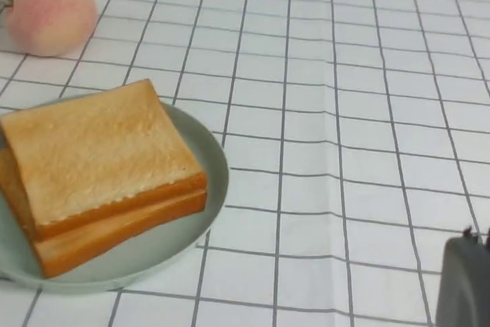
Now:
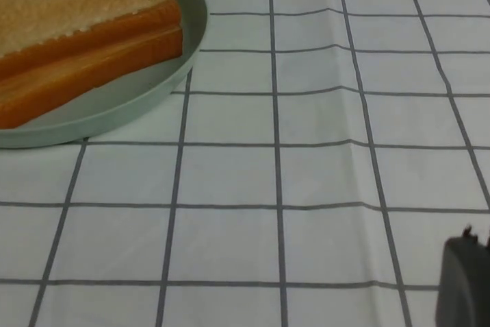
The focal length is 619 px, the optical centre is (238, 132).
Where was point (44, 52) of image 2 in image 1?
[96, 214]
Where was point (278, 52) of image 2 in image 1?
[283, 213]
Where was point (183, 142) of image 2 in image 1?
[200, 297]
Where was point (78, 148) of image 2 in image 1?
[115, 295]
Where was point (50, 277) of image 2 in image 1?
out of view
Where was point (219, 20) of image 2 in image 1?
[237, 176]
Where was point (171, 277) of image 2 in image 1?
out of view
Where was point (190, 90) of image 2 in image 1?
[208, 245]
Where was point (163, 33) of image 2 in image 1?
[191, 196]
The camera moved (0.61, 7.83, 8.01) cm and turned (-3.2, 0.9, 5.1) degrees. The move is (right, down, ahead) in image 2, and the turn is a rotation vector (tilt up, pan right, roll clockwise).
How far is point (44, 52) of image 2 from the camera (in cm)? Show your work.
Match in image 1: (96, 214)
Lens distortion: small
Without the rotation = (96, 214) rotated by (3.2, -0.9, -5.1) degrees = (93, 192)
Shift in y = 192 - 52 = 140 px
Pixels from centre = 192 - 132 = 60 px
Depth = (focal length * move down - pixels from centre * move ahead) / shift = (619 * 7.83 - 60 * 8.01) / 140 = (4846.77 - 480.6) / 140 = 4366.17 / 140 = 31.2 cm
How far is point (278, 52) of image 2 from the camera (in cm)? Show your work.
Match in image 1: (283, 213)
Lens distortion: small
Without the rotation = (283, 213) rotated by (3.2, -0.9, -5.1) degrees = (278, 174)
Shift in y = 174 - 52 = 122 px
Pixels from centre = 174 - 132 = 42 px
Depth = (focal length * move down - pixels from centre * move ahead) / shift = (619 * 7.83 - 42 * 8.01) / 122 = (4846.77 - 336.42) / 122 = 4510.35 / 122 = 37.0 cm
